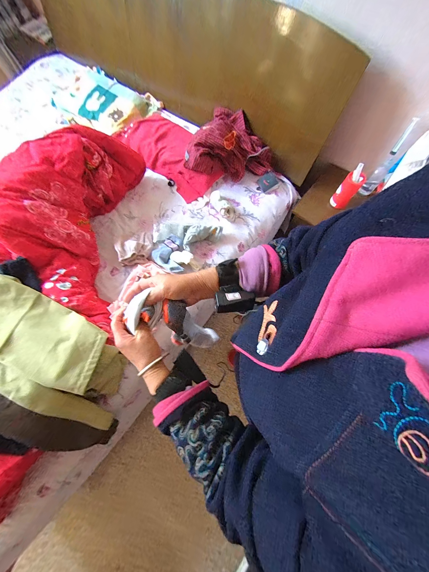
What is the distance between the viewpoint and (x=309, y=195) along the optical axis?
969mm

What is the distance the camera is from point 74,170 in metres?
0.74

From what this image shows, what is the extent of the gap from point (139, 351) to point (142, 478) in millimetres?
1140

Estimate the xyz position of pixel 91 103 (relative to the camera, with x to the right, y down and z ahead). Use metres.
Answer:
(-0.631, -0.937, 1.063)

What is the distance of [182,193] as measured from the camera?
96.2 cm

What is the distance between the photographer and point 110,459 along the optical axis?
1.06m

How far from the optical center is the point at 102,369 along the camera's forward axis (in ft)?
2.21

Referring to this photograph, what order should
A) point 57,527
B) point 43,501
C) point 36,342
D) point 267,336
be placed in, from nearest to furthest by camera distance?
point 267,336 < point 36,342 < point 43,501 < point 57,527

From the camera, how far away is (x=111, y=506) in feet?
3.32

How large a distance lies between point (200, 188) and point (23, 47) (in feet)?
5.33

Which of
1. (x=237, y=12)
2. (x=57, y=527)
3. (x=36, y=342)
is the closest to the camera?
(x=36, y=342)

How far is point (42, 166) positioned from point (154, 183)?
0.42m

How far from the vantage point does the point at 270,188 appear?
3.114 feet

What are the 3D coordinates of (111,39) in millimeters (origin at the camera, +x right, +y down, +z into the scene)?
(-527, -1264, 1060)

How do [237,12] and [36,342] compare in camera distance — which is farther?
[237,12]

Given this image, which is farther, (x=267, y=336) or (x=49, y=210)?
(x=49, y=210)

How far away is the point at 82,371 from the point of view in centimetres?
61.2

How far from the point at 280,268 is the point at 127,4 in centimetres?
137.1

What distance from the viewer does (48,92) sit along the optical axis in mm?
1118

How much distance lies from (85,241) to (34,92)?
40.23 inches

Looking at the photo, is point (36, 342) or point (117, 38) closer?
point (36, 342)

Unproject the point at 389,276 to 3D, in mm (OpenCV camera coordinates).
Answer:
(121, -7, 143)

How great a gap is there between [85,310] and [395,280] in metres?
0.81
